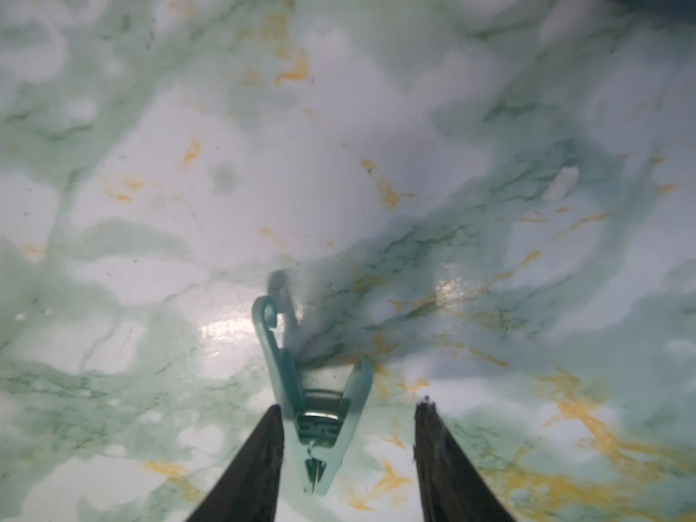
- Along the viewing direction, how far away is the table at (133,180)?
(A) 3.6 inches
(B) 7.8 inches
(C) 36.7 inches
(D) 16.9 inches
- A
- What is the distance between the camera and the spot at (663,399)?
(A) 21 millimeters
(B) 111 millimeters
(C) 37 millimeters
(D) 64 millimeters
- B
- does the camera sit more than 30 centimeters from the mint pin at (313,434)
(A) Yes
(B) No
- B
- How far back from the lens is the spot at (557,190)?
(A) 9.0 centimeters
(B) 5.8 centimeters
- A
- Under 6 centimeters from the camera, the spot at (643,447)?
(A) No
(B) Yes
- A
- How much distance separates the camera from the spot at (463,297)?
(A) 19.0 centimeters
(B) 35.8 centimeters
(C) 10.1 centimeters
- C
